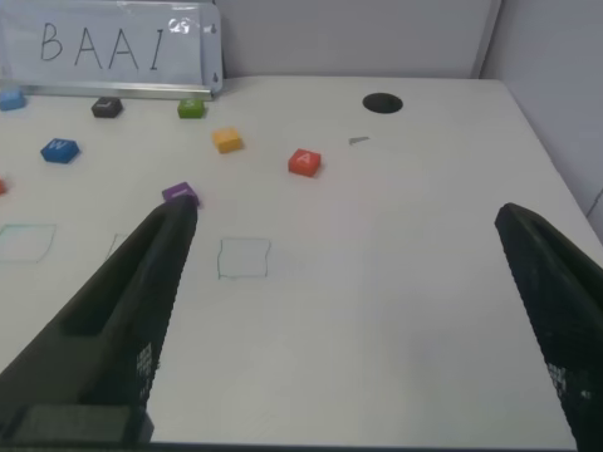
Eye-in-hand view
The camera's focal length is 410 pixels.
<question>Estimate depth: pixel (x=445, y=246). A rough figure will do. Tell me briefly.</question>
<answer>Maybe 41 centimeters.</answer>
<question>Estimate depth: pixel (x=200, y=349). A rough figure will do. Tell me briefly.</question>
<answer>Maybe 33 centimeters.</answer>
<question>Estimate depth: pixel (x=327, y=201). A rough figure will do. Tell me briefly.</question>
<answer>Maybe 46 centimeters.</answer>
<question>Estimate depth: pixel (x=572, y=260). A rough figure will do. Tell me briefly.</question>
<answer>Maybe 10 centimeters.</answer>
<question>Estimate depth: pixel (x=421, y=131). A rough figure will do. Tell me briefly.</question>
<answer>Maybe 55 centimeters.</answer>
